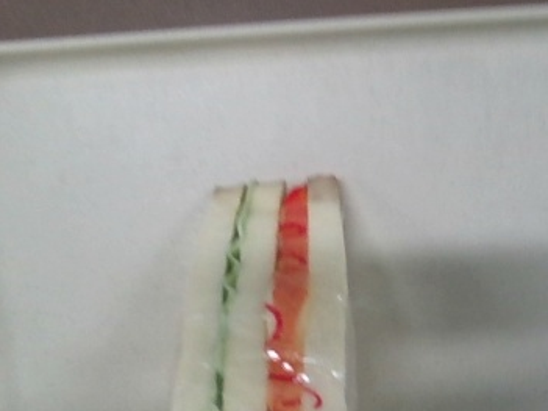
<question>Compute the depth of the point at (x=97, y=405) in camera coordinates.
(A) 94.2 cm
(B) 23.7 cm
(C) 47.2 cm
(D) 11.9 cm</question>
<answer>(B) 23.7 cm</answer>
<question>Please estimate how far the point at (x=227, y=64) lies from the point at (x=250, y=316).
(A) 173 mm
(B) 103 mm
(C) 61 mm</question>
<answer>(B) 103 mm</answer>
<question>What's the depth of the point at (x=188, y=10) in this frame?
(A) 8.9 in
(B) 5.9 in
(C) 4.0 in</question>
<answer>(A) 8.9 in</answer>
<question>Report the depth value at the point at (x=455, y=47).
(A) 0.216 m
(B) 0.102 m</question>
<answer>(A) 0.216 m</answer>
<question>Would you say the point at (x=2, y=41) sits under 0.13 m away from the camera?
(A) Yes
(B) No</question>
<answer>(B) No</answer>
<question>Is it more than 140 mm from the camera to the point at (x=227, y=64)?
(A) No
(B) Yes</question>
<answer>(B) Yes</answer>
